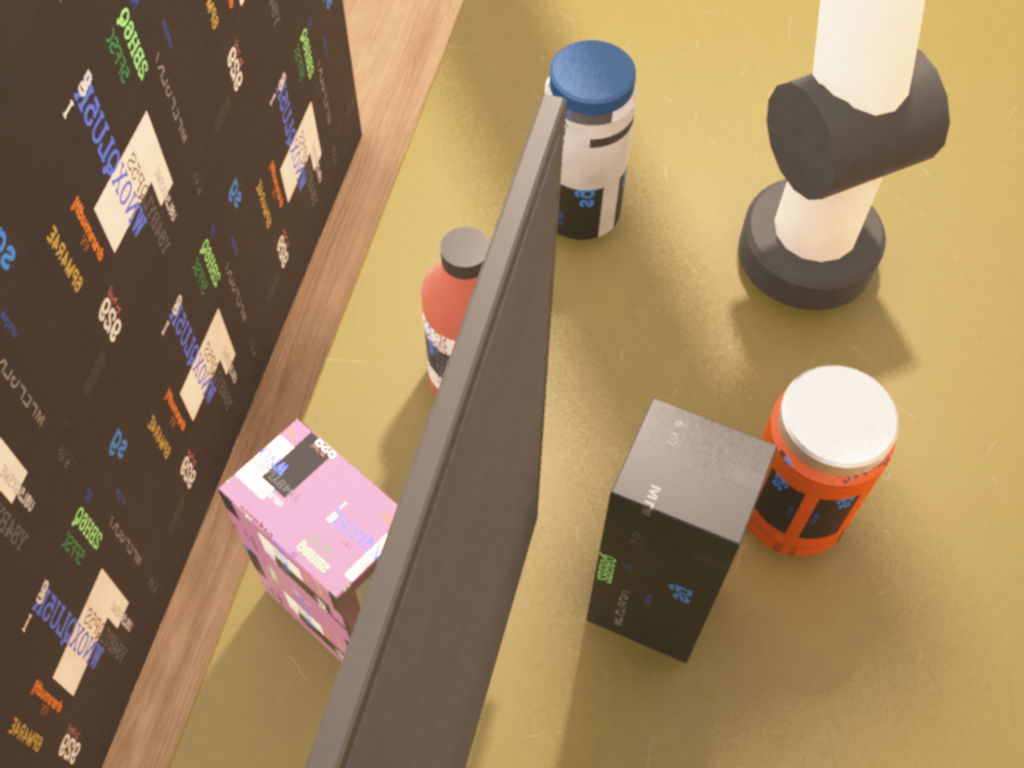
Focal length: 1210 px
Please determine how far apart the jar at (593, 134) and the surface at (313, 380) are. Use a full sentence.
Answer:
The distance of the jar at (593, 134) from the surface at (313, 380) is about 1102 millimetres.
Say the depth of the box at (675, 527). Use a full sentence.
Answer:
The box at (675, 527) lies at roughly 603 millimetres from the camera.
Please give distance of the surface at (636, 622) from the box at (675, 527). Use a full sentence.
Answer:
Measured in 3D, the distance from the surface at (636, 622) to the box at (675, 527) is 151 millimetres.
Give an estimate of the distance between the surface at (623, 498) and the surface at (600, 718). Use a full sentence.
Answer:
The distance separating the surface at (623, 498) and the surface at (600, 718) is roughly 203 millimetres.
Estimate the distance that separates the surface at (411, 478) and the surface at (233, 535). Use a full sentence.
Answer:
A string stretched from the surface at (411, 478) to the surface at (233, 535) would measure 1447 millimetres.
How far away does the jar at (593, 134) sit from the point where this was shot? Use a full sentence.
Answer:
Looking through the camera, the jar at (593, 134) is about 810 millimetres away.
